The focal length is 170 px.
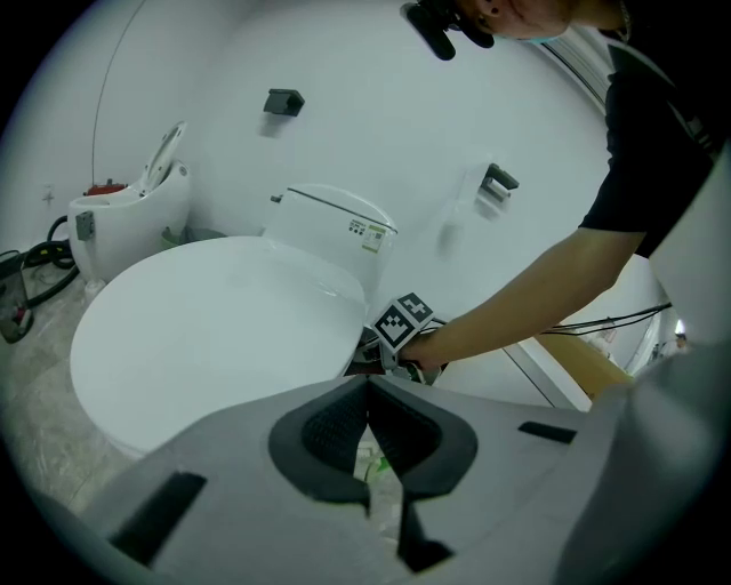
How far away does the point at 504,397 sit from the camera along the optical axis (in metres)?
0.423

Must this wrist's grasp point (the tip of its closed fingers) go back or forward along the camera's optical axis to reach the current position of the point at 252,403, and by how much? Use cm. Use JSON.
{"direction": "back", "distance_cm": 4.4}

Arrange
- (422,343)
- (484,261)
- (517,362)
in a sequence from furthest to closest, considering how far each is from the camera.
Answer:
(484,261), (517,362), (422,343)

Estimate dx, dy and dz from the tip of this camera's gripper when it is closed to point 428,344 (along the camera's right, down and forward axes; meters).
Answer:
(0.095, 0.033, 0.154)

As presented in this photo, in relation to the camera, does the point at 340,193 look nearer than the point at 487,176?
Yes

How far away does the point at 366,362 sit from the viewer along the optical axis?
0.339m

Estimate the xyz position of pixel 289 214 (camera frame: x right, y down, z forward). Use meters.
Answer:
(-0.229, -0.233, 0.471)

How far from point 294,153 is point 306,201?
0.505 m

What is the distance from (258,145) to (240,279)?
978 millimetres

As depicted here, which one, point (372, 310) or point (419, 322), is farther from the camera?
point (372, 310)

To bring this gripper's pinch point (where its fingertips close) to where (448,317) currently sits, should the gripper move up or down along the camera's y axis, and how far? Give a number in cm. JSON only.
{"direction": "down", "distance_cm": 8.9}

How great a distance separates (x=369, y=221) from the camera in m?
0.475

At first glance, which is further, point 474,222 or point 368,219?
point 474,222

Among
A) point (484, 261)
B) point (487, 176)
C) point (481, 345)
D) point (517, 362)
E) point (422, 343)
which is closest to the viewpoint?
point (481, 345)

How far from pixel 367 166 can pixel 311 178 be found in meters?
0.275

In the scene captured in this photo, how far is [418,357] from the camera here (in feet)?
0.890

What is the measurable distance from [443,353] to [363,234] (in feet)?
1.224

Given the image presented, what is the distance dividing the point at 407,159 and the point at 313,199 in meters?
0.521

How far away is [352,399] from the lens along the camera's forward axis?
8.7cm

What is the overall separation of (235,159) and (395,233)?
1032 mm

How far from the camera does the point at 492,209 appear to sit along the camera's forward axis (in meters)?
0.700

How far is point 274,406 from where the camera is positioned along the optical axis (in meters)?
0.067

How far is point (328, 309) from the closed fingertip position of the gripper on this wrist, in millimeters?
161

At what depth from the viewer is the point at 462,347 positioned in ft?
0.751

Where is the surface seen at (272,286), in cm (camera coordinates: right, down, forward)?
(-13.8, -0.8, 23.8)

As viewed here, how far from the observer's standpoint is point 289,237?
483mm

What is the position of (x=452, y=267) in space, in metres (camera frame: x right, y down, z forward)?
(0.440, -0.118, 0.810)
